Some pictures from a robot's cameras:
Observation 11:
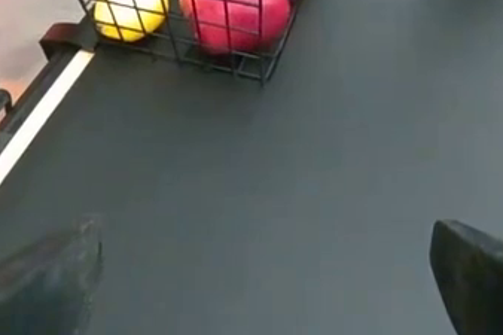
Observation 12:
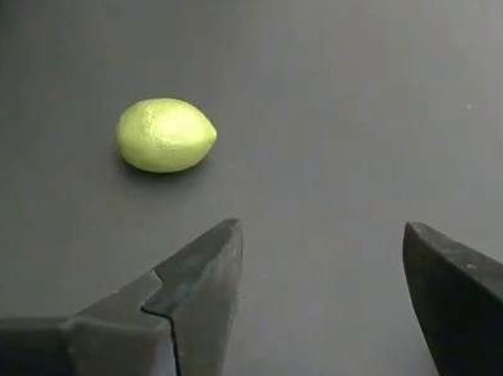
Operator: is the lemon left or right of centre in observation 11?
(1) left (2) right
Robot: (1) left
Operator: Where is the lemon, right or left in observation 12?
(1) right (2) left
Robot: (2) left
